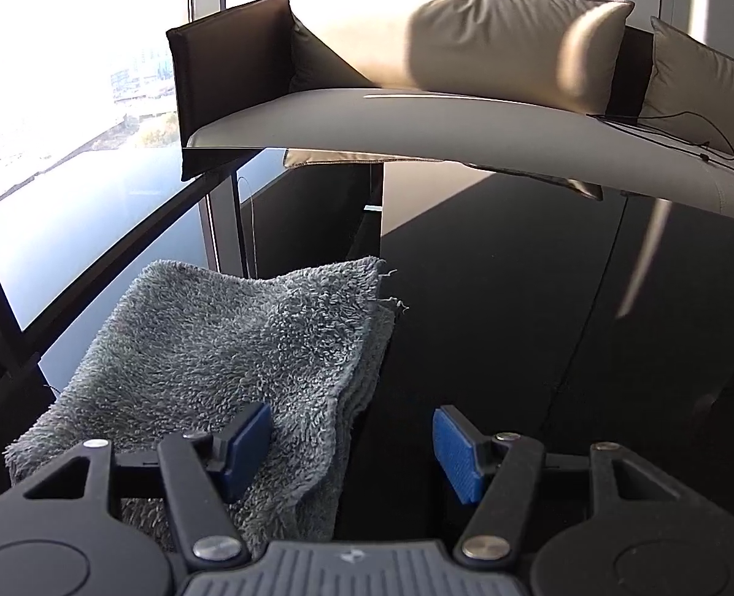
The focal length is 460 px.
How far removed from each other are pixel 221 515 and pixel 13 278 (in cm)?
155.7

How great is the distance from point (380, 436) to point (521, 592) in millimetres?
127

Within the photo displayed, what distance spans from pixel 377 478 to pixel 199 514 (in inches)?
4.03

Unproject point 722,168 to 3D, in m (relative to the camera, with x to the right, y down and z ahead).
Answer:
(0.865, -0.323, 0.828)

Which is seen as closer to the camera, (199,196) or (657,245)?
(657,245)

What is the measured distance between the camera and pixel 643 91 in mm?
1222

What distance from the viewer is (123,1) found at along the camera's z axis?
1.433 m

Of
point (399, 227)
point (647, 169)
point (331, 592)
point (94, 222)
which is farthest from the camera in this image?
point (94, 222)

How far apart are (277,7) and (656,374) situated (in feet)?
4.127

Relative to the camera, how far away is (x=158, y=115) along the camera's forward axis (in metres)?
1.884

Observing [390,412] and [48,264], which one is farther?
[48,264]

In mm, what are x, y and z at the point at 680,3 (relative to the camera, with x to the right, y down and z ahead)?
(1149, -1086, 1107)

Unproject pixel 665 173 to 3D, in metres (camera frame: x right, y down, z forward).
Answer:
(0.610, -0.259, 0.764)

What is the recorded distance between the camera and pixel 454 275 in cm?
29.2

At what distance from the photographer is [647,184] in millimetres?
762

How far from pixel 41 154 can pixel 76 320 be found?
605 millimetres

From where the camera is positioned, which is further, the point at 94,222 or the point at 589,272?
the point at 94,222

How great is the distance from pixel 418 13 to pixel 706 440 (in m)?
1.194

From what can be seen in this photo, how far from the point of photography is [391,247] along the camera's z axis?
327 mm

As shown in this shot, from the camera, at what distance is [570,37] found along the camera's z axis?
1.031m

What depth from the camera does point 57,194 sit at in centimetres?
137.6

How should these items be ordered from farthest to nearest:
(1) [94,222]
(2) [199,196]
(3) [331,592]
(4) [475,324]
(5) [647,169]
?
(2) [199,196] → (1) [94,222] → (5) [647,169] → (4) [475,324] → (3) [331,592]

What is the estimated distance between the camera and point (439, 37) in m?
1.042
